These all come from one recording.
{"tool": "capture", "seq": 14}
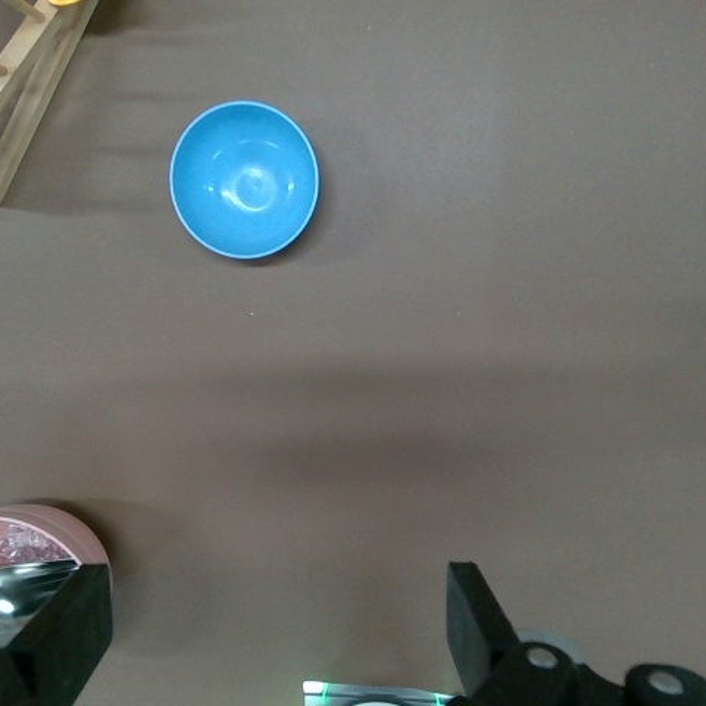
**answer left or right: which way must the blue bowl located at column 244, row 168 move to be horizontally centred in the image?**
Right.

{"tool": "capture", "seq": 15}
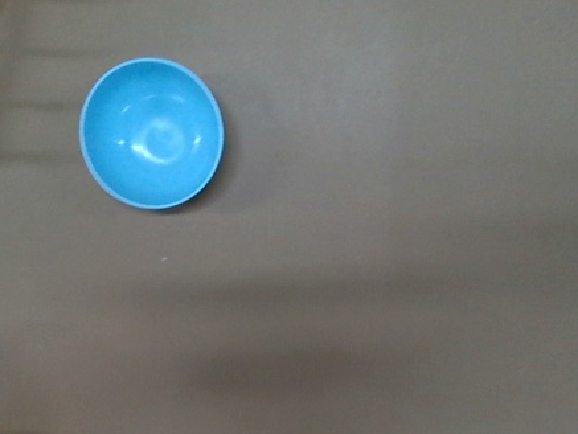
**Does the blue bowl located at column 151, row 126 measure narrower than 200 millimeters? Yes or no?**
Yes.

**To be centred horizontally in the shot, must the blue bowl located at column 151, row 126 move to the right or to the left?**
Right.

